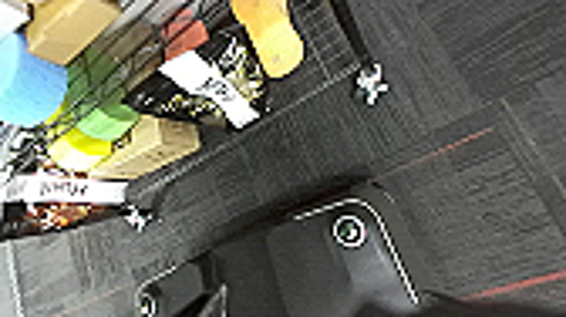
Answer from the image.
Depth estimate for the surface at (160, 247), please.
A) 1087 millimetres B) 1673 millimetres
A
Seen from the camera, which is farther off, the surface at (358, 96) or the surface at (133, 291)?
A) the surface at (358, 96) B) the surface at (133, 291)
B
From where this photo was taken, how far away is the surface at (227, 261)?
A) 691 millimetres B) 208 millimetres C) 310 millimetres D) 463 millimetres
A
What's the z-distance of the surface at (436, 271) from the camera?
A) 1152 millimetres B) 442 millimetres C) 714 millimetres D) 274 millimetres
C
